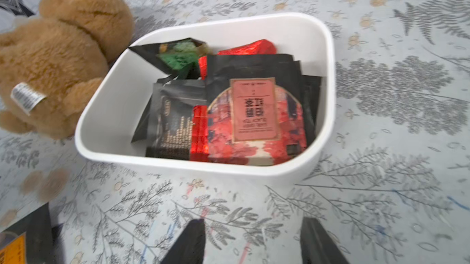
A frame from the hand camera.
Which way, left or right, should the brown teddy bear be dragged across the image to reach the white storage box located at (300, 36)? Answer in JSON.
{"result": "right"}
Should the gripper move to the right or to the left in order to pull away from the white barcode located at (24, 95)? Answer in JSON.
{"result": "right"}
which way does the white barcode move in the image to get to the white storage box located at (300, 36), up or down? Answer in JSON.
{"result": "up"}
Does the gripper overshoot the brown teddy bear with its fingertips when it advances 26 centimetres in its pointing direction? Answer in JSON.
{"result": true}
